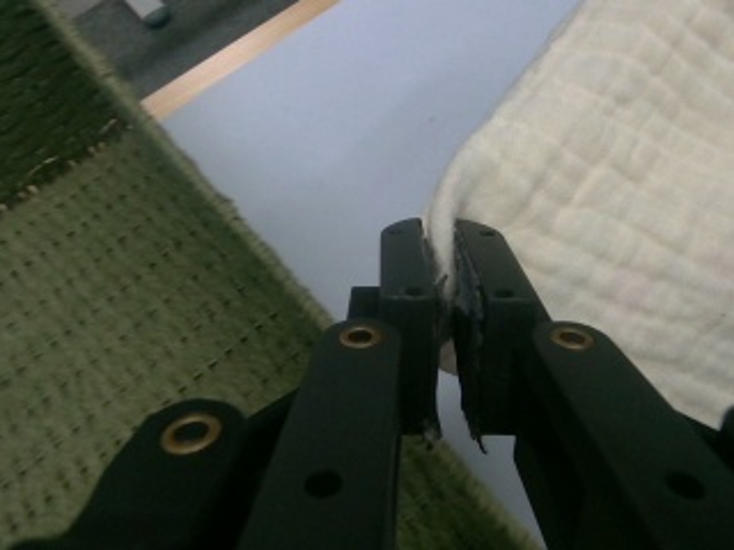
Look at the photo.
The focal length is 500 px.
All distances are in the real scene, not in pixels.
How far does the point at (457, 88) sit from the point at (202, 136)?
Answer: 7.0 inches
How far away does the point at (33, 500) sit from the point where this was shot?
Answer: 10.5 inches
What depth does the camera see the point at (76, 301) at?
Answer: 12.1 inches
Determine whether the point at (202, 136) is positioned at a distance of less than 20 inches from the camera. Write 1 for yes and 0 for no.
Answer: 1
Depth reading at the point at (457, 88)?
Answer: 13.4 inches
